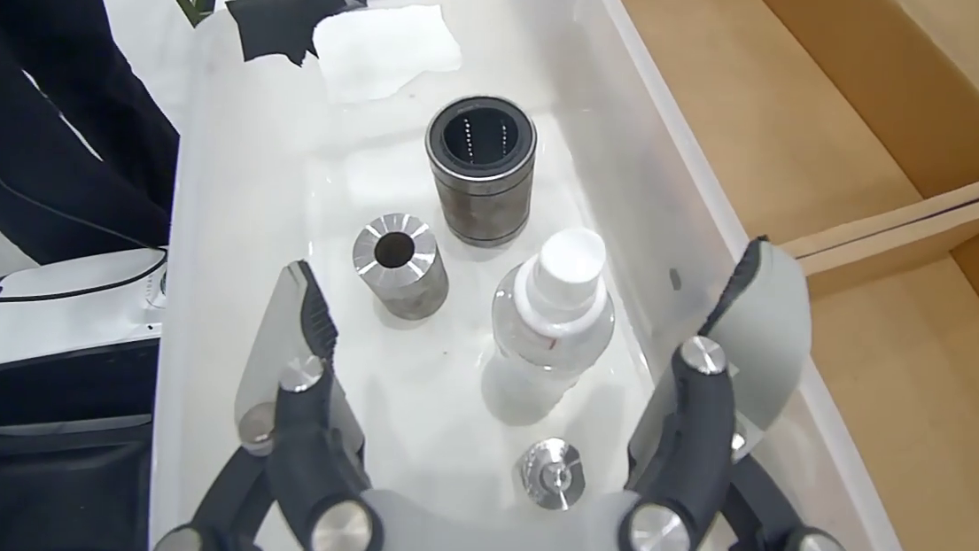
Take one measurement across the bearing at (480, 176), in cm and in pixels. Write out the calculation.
True size ≈ 7.8 cm
Endpoints: (480, 96), (480, 245)
Apparent size = 245 − 96 = 149 px
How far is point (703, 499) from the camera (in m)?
0.066
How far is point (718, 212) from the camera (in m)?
0.149
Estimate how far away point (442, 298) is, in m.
0.231
